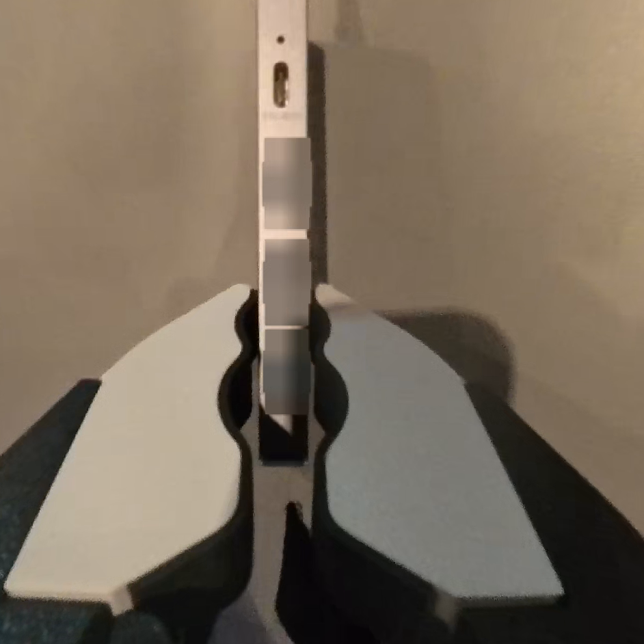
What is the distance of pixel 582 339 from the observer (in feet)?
0.419

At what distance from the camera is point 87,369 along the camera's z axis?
192 millimetres

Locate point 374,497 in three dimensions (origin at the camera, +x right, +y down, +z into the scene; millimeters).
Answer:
(7, 24, 75)

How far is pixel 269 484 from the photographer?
169 millimetres

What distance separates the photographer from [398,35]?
0.432 feet

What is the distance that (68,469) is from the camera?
0.075m

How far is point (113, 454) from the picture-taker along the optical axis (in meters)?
0.078

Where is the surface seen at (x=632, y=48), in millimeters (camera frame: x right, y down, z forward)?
(60, -54, 115)

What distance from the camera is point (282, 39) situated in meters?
0.106

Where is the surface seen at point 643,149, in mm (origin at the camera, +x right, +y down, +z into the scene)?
(64, -34, 117)

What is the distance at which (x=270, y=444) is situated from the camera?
115 millimetres

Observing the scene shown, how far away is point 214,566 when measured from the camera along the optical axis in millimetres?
69

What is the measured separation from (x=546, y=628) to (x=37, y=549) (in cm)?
6.0
